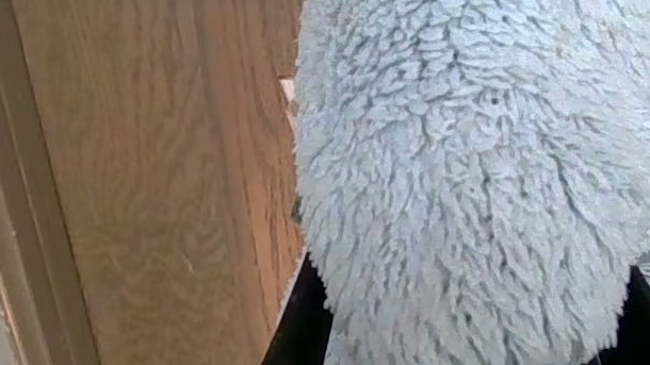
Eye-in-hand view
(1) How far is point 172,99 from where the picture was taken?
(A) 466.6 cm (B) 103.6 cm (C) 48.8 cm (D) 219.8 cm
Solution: (C) 48.8 cm
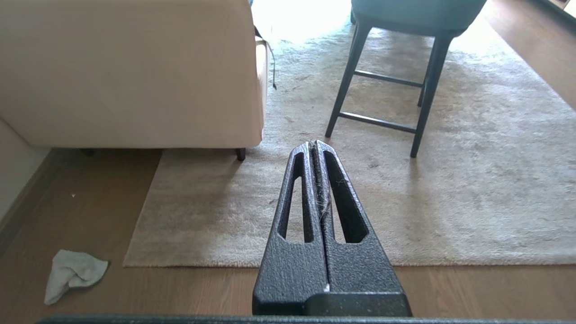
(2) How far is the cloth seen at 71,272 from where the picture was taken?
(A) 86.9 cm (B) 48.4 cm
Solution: (A) 86.9 cm
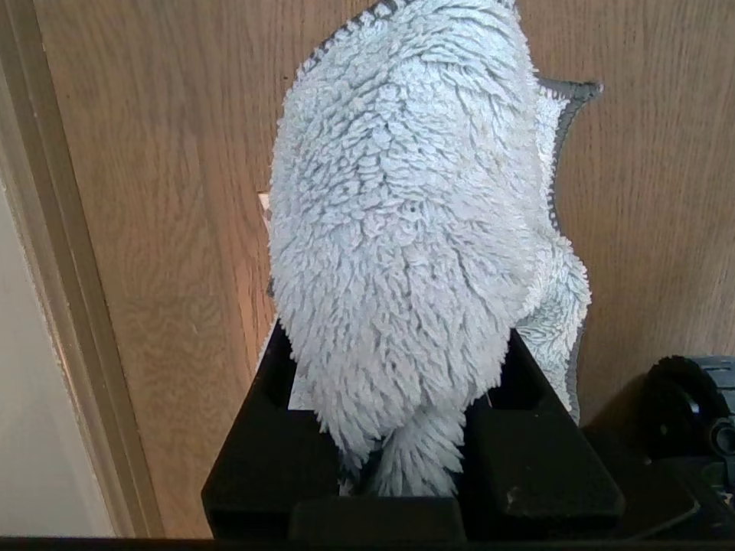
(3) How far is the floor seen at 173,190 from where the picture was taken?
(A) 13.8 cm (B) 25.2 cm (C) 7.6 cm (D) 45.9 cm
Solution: (D) 45.9 cm
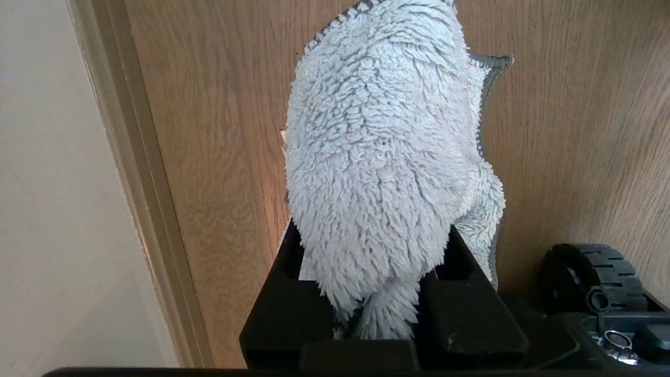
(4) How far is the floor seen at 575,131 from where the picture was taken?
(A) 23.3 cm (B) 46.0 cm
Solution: (B) 46.0 cm
